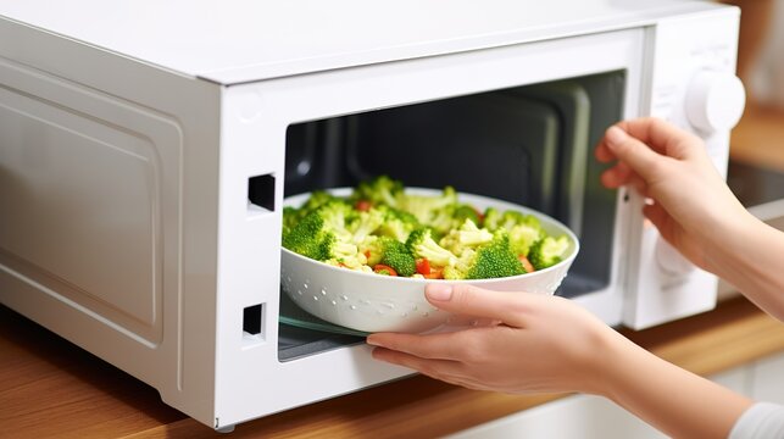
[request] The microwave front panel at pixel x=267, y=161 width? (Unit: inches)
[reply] About 14.8 in across.
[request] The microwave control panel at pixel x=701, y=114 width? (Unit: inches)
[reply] About 3.1 in across.
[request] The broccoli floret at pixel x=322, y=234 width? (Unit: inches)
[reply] About 1.9 in across.
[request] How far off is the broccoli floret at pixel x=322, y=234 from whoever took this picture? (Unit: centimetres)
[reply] It's 133.2 cm away.
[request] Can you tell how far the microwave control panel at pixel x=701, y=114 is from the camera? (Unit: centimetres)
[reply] Roughly 146.8 cm from the viewpoint.
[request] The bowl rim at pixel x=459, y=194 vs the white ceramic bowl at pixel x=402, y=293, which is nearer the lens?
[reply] Pretty sure it's the white ceramic bowl.
